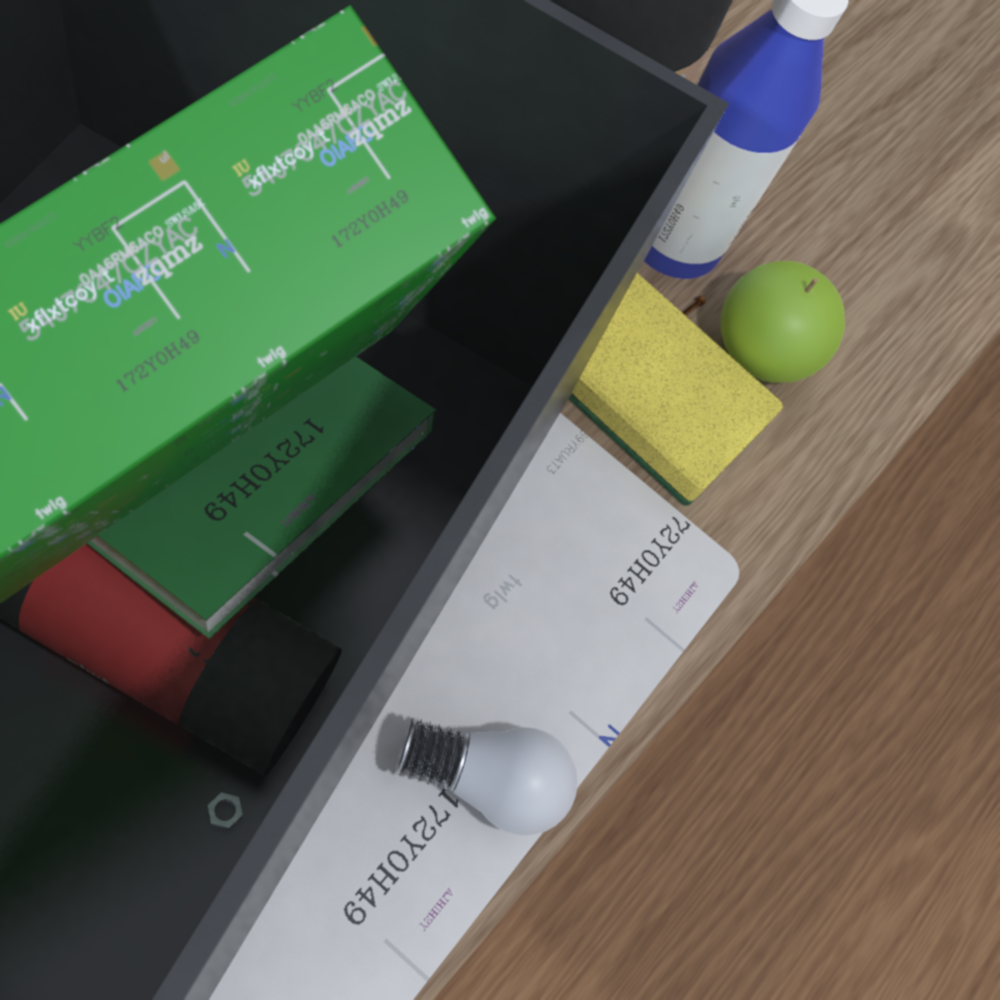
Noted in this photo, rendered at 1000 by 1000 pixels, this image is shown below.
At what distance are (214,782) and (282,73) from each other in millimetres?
316

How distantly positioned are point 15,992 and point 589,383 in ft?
1.21

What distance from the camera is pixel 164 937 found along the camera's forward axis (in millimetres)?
464

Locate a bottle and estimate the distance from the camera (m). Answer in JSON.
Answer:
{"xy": [749, 131], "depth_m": 0.551}

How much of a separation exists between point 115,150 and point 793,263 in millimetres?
360

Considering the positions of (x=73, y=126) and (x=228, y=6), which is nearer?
(x=228, y=6)

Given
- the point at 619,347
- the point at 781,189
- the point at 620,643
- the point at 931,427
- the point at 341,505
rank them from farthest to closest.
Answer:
the point at 931,427 > the point at 781,189 > the point at 619,347 > the point at 620,643 > the point at 341,505

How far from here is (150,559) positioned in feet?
1.44

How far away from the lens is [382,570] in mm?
546

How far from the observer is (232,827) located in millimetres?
486

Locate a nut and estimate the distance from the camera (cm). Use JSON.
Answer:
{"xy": [219, 800], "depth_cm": 48.3}

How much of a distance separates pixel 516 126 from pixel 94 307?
242 mm

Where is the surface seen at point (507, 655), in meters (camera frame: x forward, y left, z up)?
(0.545, -0.004, -0.073)

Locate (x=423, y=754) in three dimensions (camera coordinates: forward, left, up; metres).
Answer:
(0.487, 0.032, -0.106)

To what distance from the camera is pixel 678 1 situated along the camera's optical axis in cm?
46.5

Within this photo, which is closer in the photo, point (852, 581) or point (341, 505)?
point (341, 505)

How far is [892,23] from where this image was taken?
0.78m

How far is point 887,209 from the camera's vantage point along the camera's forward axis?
713mm

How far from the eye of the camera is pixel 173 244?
270mm
